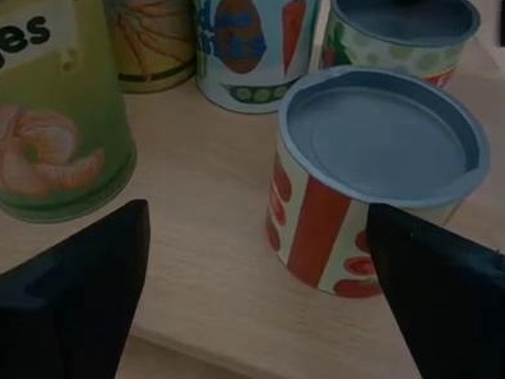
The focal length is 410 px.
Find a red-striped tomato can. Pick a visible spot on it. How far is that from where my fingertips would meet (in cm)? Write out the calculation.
Where the fingertips would meet: at (268, 225), depth: about 11.0 cm
Red-striped tomato can: at (374, 176), depth: about 12.5 cm
Forward = object depth - fingertip depth = 12.5 - 11.0 = 1.5 cm
Right of the fingertips: about 3.3 cm
Down from the fingertips: about -1.2 cm
Straight-line distance = sqrt(forward^2 + right^2 + down^2) = sqrt(1.5^2 + 3.3^2 + (-1.2)^2) = 3.8 cm
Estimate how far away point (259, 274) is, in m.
0.159
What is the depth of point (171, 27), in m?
0.209
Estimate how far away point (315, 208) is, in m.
0.125
